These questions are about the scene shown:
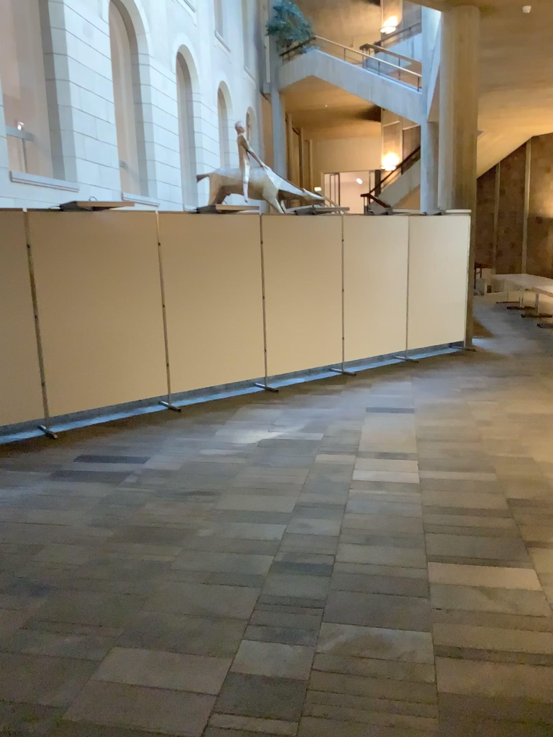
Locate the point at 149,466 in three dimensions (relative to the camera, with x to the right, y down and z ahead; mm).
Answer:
(-921, 778, 4488)

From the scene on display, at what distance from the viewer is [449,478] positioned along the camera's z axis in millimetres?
4105

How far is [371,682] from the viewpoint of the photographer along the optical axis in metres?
2.20

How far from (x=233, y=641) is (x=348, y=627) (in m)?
0.48

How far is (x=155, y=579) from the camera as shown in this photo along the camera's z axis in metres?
2.95

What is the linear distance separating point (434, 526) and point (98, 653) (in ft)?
6.19

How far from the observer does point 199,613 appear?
266 centimetres

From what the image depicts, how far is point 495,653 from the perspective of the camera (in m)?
2.34

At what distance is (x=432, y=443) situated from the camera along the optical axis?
4.82m

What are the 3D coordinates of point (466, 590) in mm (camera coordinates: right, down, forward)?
(868, 1043, 2775)

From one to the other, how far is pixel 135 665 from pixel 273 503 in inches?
62.0

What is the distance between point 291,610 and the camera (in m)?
2.67

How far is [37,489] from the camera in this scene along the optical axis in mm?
4094

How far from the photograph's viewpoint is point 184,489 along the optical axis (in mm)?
4051

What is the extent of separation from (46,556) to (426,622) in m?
1.95

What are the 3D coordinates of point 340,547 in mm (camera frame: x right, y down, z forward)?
(339, 981, 3215)

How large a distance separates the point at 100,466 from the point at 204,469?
0.78 meters
